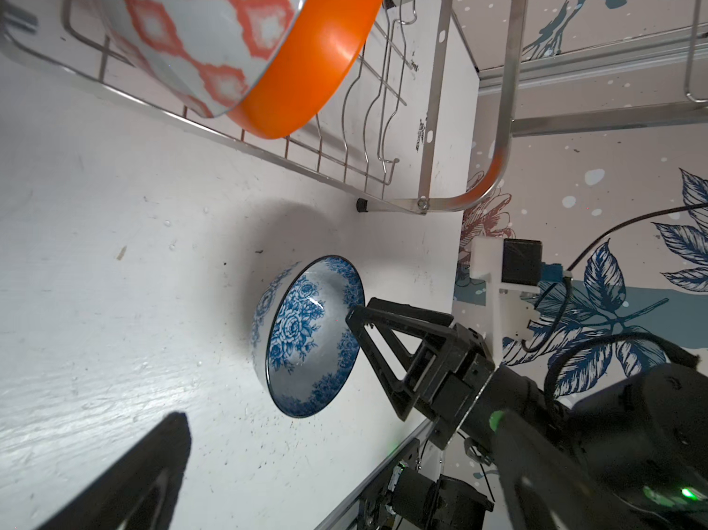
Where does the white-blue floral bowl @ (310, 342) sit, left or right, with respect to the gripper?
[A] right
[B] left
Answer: B
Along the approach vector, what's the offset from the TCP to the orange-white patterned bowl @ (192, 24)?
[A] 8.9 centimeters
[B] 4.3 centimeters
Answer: B
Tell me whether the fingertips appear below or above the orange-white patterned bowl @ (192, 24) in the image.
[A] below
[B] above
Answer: A
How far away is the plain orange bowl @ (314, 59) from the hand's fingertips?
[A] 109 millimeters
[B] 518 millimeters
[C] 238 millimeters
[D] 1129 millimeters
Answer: A
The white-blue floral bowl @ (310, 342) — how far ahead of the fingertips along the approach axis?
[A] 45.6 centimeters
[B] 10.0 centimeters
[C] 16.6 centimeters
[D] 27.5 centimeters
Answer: C
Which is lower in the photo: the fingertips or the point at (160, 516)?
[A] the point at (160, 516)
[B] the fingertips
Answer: A
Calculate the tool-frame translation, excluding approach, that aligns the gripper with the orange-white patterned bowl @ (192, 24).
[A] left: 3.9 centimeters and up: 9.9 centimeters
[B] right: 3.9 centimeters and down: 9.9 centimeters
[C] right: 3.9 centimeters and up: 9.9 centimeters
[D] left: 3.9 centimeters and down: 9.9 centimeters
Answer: A
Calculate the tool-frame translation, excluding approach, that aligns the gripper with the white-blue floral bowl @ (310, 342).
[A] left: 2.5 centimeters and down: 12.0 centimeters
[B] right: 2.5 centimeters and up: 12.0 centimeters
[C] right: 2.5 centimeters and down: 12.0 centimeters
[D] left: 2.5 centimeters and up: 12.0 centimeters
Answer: A
